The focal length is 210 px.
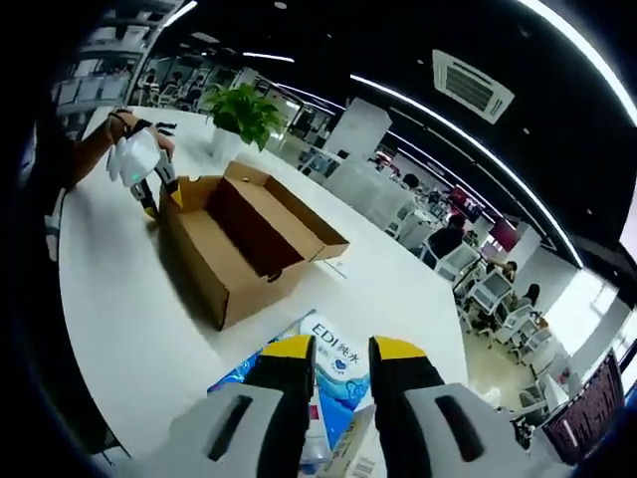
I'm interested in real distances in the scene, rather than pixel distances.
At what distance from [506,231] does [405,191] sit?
2690mm

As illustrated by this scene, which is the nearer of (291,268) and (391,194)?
(291,268)

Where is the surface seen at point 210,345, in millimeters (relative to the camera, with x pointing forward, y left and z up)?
(220, 163, -136)

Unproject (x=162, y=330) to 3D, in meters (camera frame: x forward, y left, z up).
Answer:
(0.189, 0.224, -0.115)

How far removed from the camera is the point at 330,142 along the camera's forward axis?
17.198ft

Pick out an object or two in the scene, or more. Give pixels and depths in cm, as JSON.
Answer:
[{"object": "soft pack", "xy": [332, 373], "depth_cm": 21.2}, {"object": "opened shoe box", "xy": [239, 239], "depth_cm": 41.4}]

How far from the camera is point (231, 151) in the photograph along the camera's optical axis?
2.403ft

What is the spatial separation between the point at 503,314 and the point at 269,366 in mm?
3390

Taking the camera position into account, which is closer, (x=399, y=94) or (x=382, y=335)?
(x=382, y=335)

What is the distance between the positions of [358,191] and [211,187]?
904mm

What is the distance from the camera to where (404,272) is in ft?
2.52

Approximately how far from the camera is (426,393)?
0.181ft

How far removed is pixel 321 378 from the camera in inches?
8.17

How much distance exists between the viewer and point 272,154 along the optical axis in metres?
1.19

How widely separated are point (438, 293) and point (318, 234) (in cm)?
60.8

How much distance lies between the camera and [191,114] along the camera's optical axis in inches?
46.83

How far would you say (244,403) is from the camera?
0.169ft
